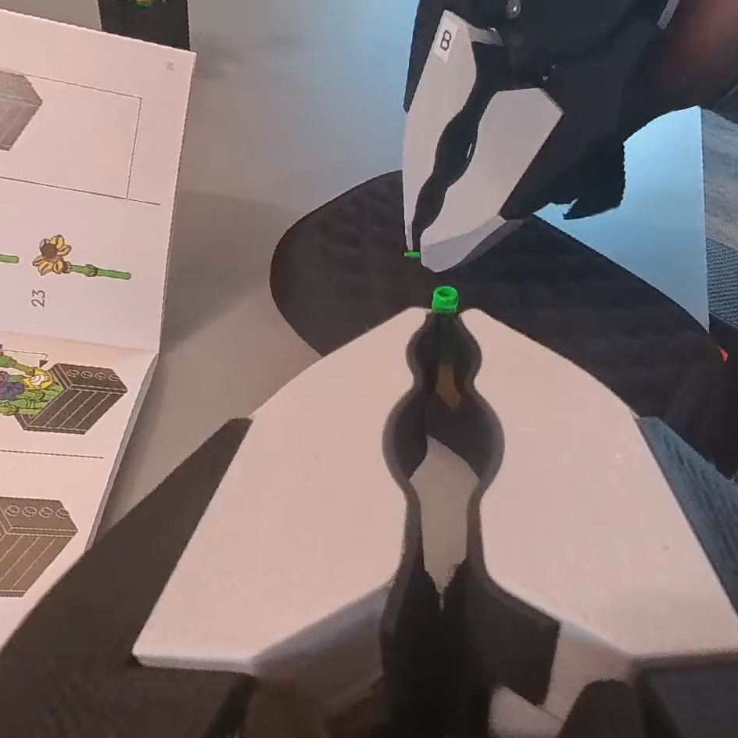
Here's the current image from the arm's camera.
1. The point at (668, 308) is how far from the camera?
Roughly 0.254 m
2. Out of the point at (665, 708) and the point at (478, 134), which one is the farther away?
The point at (478, 134)
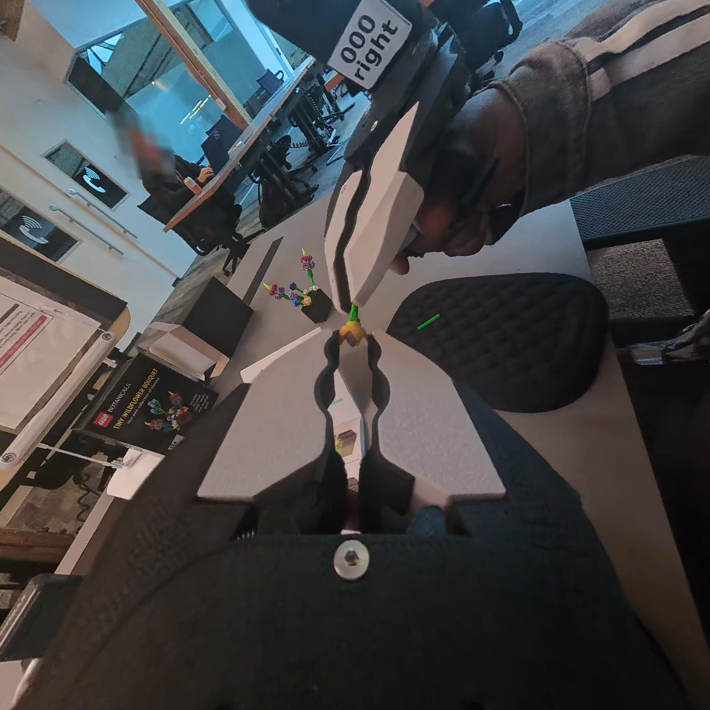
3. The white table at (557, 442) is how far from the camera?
Roughly 0.195 m
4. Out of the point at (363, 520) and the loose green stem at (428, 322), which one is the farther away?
The loose green stem at (428, 322)
